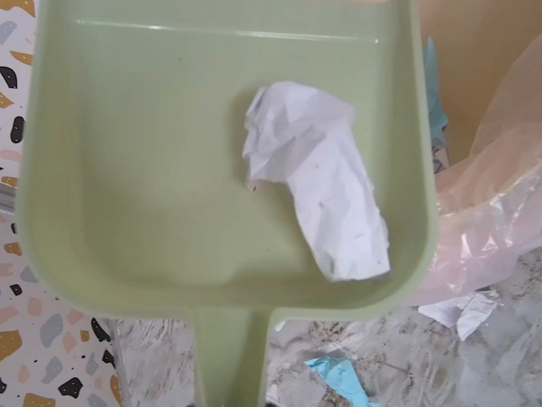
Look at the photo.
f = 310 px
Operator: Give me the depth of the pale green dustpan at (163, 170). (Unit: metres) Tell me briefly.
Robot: Roughly 0.11 meters.
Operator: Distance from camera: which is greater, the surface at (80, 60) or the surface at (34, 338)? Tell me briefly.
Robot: Looks like the surface at (34, 338).
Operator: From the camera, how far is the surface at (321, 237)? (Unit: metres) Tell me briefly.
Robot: Estimated at 0.11 meters.
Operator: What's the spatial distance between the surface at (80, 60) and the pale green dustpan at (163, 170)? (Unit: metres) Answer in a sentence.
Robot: It's about 0.05 meters.
